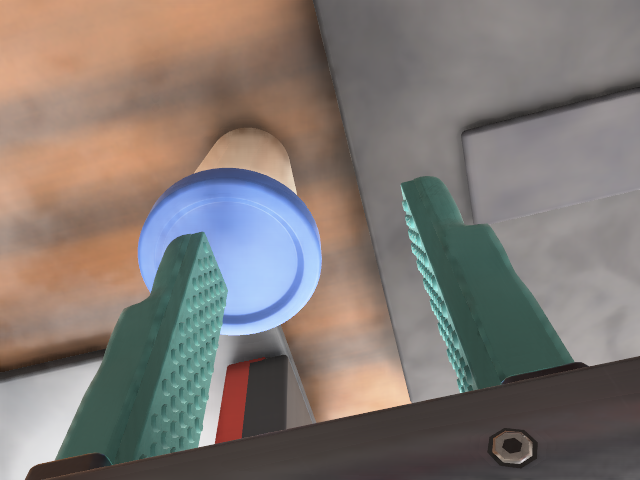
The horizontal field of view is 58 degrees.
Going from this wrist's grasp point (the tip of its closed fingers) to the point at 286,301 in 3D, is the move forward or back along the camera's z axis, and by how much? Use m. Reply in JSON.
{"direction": "forward", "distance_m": 0.019}

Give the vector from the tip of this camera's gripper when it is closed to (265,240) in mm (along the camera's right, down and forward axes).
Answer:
(-13, 1, 10)

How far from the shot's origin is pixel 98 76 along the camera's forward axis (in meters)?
0.211

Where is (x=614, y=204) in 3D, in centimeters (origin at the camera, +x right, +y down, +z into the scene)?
(11.4, -1.4, 22.3)

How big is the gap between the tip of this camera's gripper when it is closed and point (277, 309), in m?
0.031

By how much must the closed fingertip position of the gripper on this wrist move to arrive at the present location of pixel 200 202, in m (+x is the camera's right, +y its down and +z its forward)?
(-0.030, -0.010, 0.002)

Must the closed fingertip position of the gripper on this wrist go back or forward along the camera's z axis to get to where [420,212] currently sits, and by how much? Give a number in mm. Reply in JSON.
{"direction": "back", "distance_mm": 24}

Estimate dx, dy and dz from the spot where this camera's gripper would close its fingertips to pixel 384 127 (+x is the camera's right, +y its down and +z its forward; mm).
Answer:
(26, -40, 53)

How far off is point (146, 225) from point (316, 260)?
0.158 feet

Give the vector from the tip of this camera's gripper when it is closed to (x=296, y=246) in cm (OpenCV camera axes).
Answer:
(-0.4, 0.2, 1.1)

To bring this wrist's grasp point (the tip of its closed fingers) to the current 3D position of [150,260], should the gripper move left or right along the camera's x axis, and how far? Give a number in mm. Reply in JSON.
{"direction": "left", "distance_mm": 45}

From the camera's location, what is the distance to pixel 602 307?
0.248 meters

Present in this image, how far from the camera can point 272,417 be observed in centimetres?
23.4

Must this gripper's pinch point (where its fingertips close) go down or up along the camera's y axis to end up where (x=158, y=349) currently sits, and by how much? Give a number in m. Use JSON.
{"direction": "down", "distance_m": 0.021}

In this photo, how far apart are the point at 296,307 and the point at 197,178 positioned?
0.158 ft

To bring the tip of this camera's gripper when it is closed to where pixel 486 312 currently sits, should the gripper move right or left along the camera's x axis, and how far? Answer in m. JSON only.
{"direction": "right", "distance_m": 0.030}

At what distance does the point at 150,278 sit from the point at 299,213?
4.8 centimetres

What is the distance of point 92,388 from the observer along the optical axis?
103 mm

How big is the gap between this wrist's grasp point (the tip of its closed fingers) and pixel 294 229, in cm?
0.8

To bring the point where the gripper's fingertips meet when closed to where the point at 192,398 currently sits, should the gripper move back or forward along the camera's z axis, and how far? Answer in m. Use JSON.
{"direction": "back", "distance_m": 0.038}
